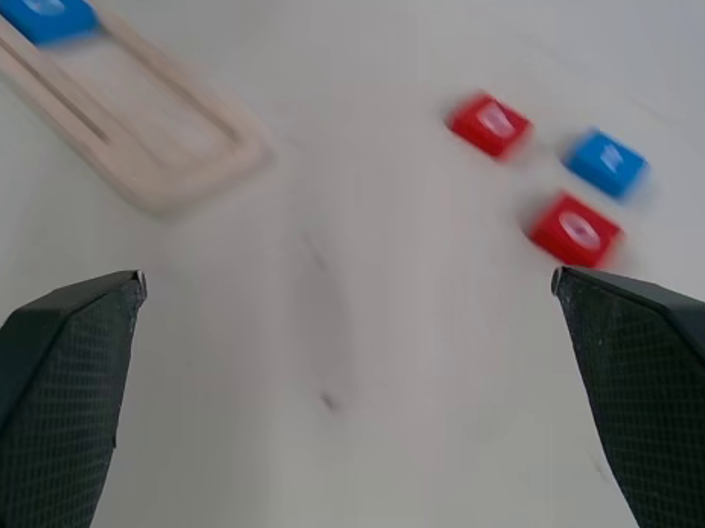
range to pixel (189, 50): 28.3 cm
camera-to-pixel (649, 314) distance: 7.8 cm
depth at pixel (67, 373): 7.0 cm
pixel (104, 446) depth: 8.2 cm
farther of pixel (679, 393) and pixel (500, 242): pixel (500, 242)
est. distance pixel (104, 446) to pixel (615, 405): 7.2 cm
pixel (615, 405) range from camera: 8.7 cm
